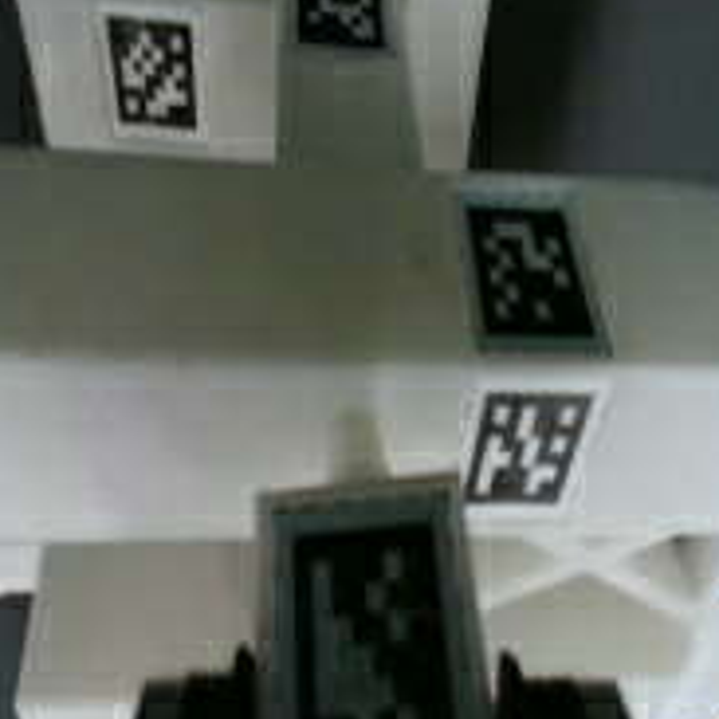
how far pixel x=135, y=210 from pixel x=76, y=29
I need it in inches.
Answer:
2.1 inches
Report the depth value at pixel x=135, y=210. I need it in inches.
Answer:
4.5 inches
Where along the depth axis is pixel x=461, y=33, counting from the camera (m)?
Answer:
0.163 metres
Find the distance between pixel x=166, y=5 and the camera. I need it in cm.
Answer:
15.0 centimetres
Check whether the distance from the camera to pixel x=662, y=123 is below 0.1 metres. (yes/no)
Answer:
no
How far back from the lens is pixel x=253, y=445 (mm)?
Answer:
111 millimetres
